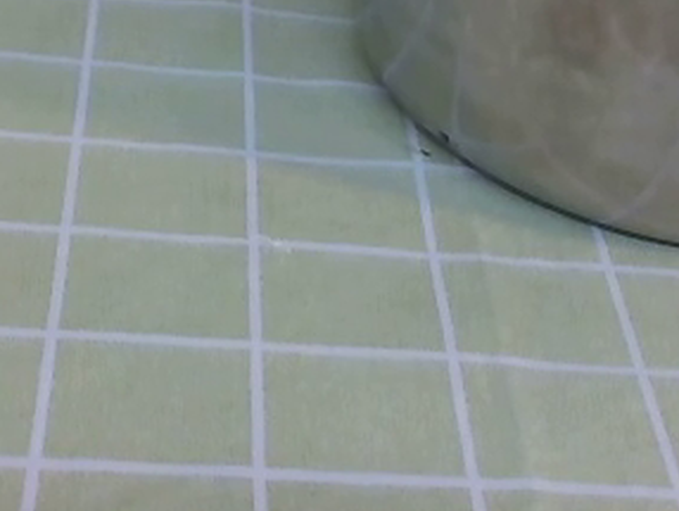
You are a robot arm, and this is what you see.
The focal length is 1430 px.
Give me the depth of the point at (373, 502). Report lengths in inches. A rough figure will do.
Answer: 12 in
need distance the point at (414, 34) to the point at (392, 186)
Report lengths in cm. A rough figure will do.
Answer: 4 cm
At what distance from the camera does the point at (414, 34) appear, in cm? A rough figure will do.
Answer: 42 cm
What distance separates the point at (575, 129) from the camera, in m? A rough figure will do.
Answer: 0.39 m
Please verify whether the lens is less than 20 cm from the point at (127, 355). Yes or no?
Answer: No
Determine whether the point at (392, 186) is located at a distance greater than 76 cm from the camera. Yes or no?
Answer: No
